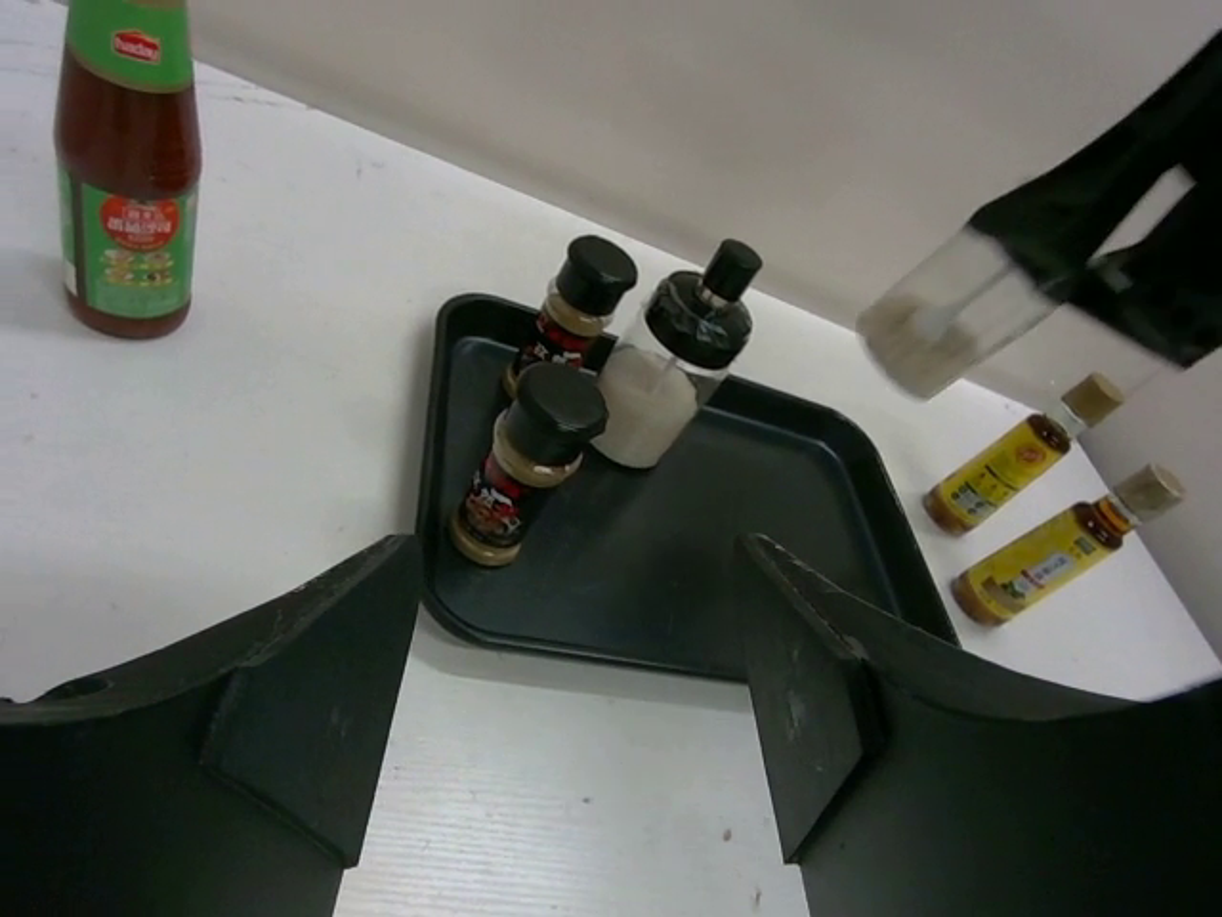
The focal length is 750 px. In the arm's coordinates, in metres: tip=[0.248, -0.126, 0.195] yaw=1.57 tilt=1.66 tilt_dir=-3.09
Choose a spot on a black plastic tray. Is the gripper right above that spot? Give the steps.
Black plastic tray: pixel (617, 577)
Spot straight below the gripper: (349, 839)
Error right in the picture ≈ 0.107 m
Error up in the picture ≈ 0.148 m
Picture right, in the arm's axes = (cos(yaw), sin(yaw)) = (cos(1.57), sin(1.57)) = (0.001, 1.000)
Picture up, in the arm's axes = (-sin(yaw), cos(yaw)) = (-1.000, 0.001)
Move = error right · picture right + error up · picture up = 0.107 · (0.001, 1.000) + 0.148 · (-1.000, 0.001) = (-0.148, 0.107) m
Target = tip + move = (0.248, -0.126) + (-0.148, 0.107) = (0.100, -0.019) m
Length of the move = √((-0.148)² + 0.107²) = 0.183 m
Lined up (within 0.02 m)? 0.183 ≥ 0.02, so no
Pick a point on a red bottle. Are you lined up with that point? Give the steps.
Red bottle: pixel (125, 115)
Spot straight below the gripper: (349, 839)
Error right in the picture ≈ -0.164 m
Error up in the picture ≈ 0.201 m
Picture right, in the arm's axes = (cos(yaw), sin(yaw)) = (cos(1.57), sin(1.57)) = (0.001, 1.000)
Picture up, in the arm's axes = (-sin(yaw), cos(yaw)) = (-1.000, 0.001)
Move = error right · picture right + error up · picture up = -0.164 · (0.001, 1.000) + 0.201 · (-1.000, 0.001) = (-0.201, -0.164) m
Target = tip + move = (0.248, -0.126) + (-0.201, -0.164) = (0.047, -0.290) m
Length of the move = √((-0.201)² + (-0.164)²) = 0.259 m
Lined up (within 0.02 m)? 0.259 ≥ 0.02, so no
